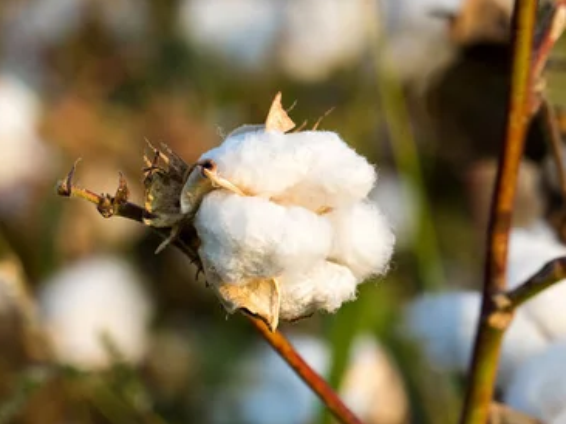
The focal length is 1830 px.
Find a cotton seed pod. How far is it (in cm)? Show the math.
Pixel: (286, 218)
Endpoints: (221, 144), (351, 296)
Apparent span = √((351 − 221)² + (296 − 144)²) = 200 px
Real span ≈ 6.9 cm
Depth = focal length × real span ÷ apparent span = 1830 × 6.9 ÷ 200 = 63.1 cm
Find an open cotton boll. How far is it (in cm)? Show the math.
Pixel: (294, 167)
Endpoints: (204, 153), (375, 180)
Apparent span = √((375 − 204)² + (180 − 153)²) = 173 px
Real span ≈ 5.9 cm
Depth = focal length × real span ÷ apparent span = 1830 × 5.9 ÷ 173 = 62.4 cm
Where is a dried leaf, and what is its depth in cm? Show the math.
Pixel: (254, 299)
Endpoints: (215, 288), (279, 307)
Apparent span = √((279 − 215)² + (307 − 288)²) = 67 px
Real span ≈ 2.3 cm
Depth = focal length × real span ÷ apparent span = 1830 × 2.3 ÷ 67 = 62.8 cm
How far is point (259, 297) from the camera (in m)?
0.64
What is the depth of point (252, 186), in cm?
63.2
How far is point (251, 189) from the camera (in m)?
0.63
